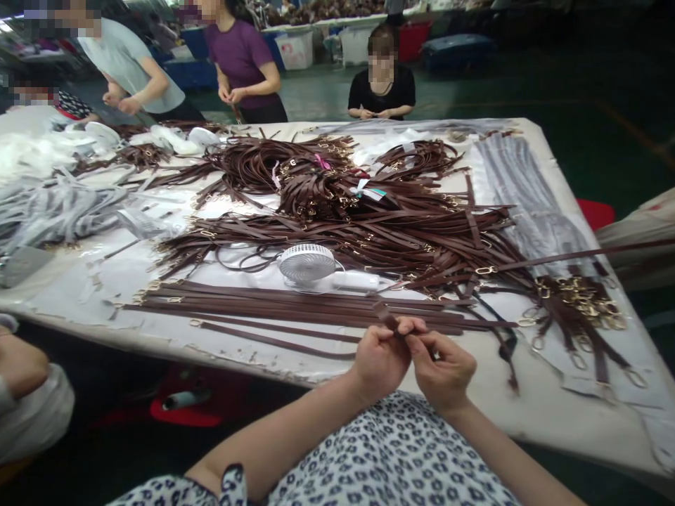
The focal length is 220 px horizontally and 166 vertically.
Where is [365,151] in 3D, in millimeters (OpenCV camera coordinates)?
(156, -776, 1280)

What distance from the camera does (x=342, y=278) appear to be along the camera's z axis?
0.74 m

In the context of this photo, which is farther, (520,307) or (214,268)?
(214,268)

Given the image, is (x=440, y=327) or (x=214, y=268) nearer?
(x=440, y=327)

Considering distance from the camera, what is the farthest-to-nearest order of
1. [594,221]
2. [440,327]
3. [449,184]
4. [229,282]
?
1. [594,221]
2. [449,184]
3. [229,282]
4. [440,327]

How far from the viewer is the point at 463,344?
0.61 meters

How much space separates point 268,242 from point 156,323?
51.8 cm

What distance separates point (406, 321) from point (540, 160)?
143.0 cm

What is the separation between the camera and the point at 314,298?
2.411ft

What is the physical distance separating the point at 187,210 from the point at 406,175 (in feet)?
3.73

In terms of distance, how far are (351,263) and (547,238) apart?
2.064 feet

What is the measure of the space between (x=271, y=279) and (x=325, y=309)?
0.24 m

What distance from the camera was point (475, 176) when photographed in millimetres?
1085

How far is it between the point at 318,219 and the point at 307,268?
1.198 ft

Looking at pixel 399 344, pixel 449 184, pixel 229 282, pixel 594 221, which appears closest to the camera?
pixel 399 344

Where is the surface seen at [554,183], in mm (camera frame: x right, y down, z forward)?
(972, -419, 1019)

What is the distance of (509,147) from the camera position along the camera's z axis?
117.8 centimetres

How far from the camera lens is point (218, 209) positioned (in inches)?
43.23

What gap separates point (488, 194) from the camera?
0.98 metres

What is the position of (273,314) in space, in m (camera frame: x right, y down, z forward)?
(-0.209, 0.268, 0.712)

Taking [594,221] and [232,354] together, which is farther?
[594,221]

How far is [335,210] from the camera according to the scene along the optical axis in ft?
2.87

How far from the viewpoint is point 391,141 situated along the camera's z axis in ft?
4.22
